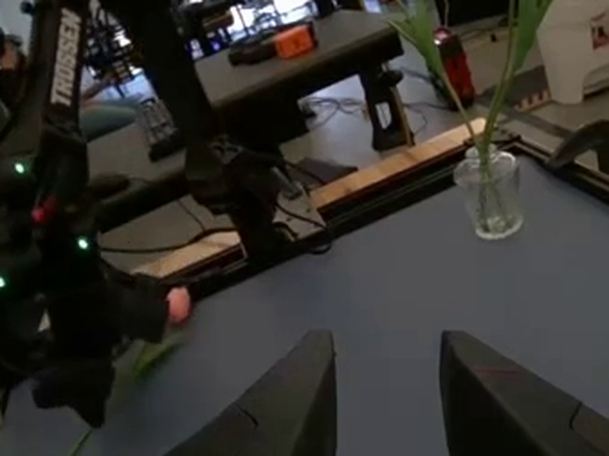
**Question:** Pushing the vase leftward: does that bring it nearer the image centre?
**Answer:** yes

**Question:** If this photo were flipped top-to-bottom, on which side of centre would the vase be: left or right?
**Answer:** right

